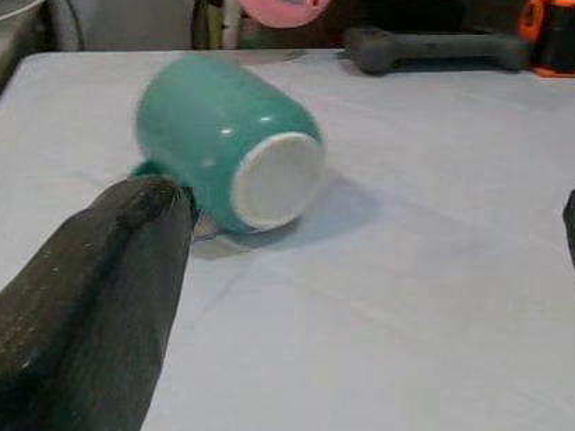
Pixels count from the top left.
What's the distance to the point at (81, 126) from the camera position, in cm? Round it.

44cm

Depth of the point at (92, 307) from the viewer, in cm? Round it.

7cm

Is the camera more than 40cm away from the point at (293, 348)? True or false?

false

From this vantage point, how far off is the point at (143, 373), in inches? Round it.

3in

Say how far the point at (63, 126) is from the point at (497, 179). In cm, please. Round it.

32cm

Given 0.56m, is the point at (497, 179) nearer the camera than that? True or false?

true

